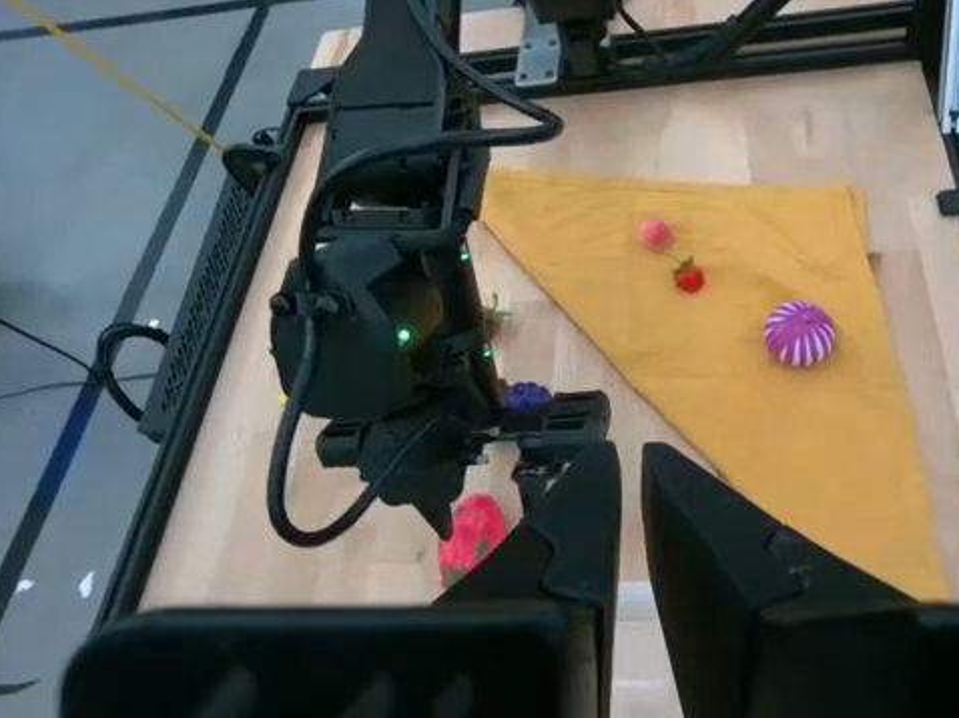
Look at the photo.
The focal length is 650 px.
would 0.2m of forward travel leave the gripper short of the purple striped ball
Return a boolean. True
In this picture, the purple striped ball is left of the gripper or right? Right
